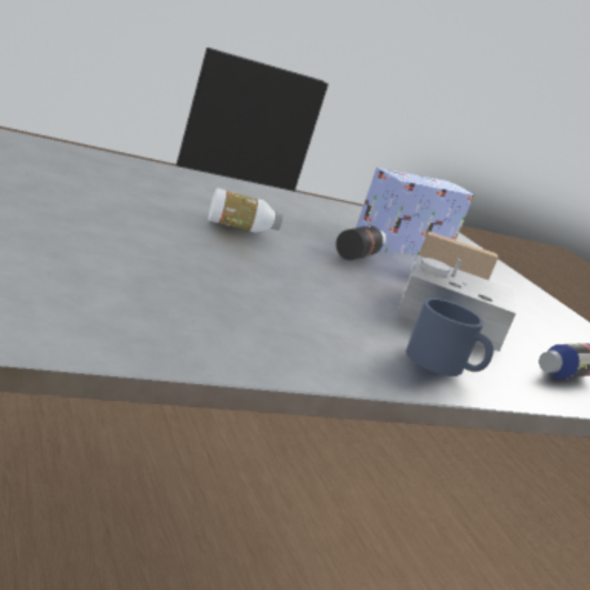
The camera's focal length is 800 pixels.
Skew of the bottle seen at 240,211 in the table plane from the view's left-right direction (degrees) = 8
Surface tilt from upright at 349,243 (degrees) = 0
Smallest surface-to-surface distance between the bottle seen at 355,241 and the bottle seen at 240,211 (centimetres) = 10.0
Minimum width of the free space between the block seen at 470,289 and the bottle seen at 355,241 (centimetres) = 9.9
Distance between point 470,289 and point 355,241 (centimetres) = 24.2
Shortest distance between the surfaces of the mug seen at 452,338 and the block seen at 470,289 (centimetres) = 8.9
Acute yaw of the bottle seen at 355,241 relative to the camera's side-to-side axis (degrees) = 59
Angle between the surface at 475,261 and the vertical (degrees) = 0
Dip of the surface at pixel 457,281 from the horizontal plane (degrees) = 3
